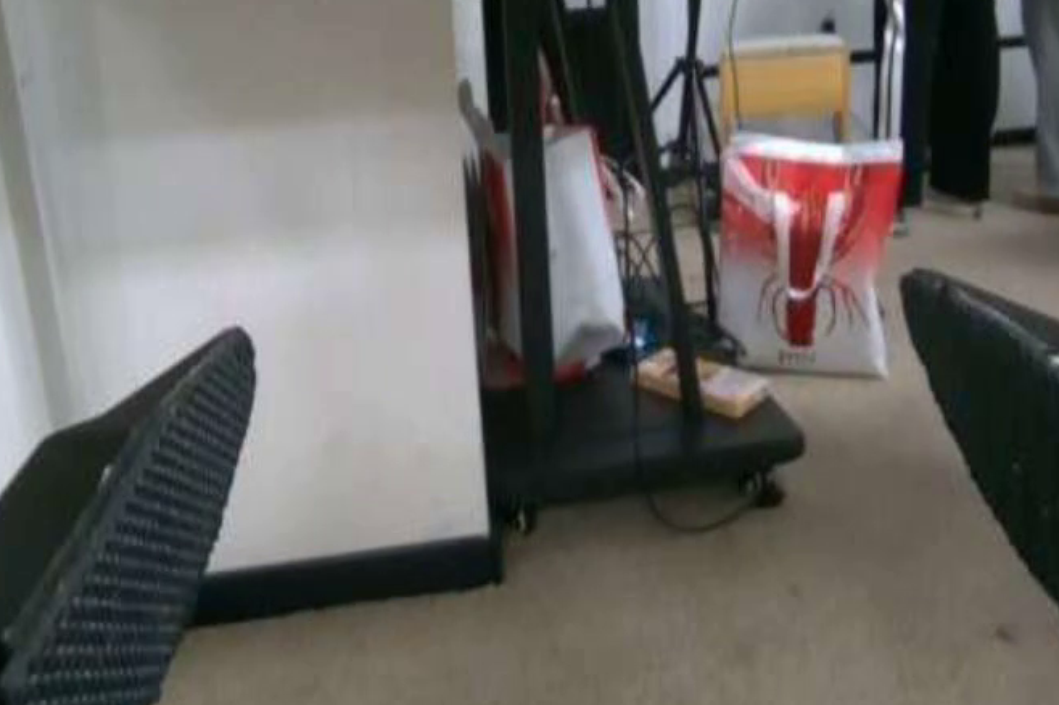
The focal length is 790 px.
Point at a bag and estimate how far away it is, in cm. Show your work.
Pixel: (810, 206)
Edges: (722, 251), (881, 258)
Span in pixels = sqrt((881 - 722)^2 + (258 - 251)^2) = 159 px
True span ≈ 26.1 cm
Distance from the camera = focal length * true span / span in pixels = 790 * 26.1 / 159 = 129.7 cm
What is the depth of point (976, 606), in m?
0.849
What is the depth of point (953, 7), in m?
2.143
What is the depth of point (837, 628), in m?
0.842
